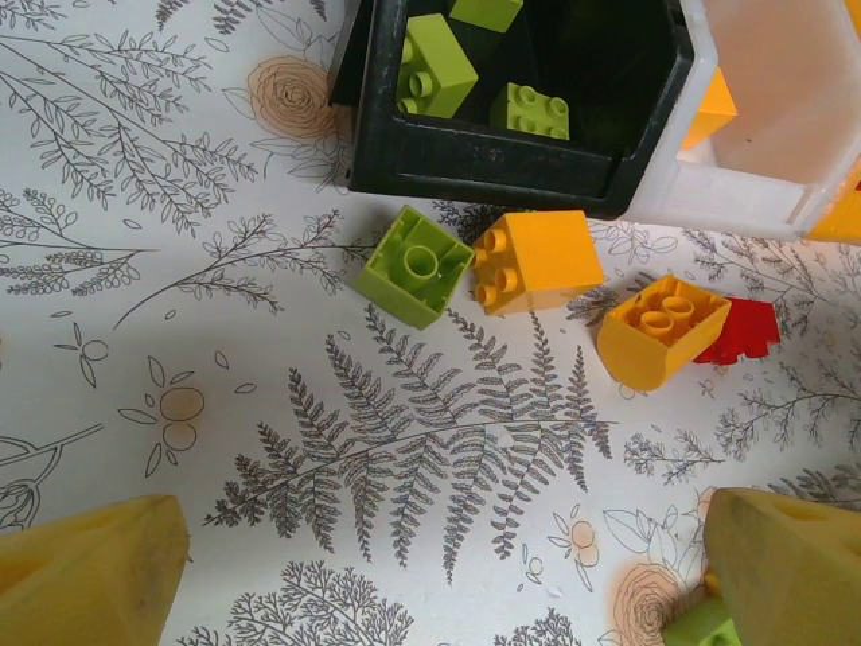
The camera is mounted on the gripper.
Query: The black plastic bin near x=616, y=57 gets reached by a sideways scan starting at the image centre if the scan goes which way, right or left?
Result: right
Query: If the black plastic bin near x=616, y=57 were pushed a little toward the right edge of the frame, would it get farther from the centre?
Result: yes
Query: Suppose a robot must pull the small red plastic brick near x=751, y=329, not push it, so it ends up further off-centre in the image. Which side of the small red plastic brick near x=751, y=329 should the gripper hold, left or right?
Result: right
